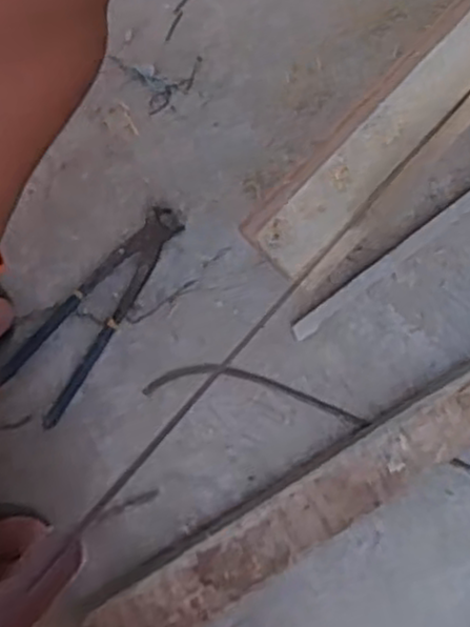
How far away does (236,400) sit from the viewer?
736mm

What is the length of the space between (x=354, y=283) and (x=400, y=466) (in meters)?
0.16

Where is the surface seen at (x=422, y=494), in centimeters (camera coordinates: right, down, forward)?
(17.1, 16.1, 71.6)

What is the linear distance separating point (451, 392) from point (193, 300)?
0.817ft

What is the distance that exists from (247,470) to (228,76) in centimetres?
37.2

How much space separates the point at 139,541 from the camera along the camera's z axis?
0.73m

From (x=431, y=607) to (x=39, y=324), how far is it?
43.6 centimetres

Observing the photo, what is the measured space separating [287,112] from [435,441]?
33.5 centimetres

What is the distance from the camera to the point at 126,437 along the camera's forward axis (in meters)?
0.74

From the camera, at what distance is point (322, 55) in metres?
0.73

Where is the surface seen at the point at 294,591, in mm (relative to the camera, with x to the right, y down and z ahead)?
(57, 242, 734)

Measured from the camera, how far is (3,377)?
742 mm

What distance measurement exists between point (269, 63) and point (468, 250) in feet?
0.88

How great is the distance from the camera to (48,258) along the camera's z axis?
73.7 centimetres

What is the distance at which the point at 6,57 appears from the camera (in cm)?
48.2

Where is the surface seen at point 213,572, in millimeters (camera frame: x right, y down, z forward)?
(-14, 212, 701)

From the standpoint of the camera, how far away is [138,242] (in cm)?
74.0

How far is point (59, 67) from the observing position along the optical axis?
49.0 cm
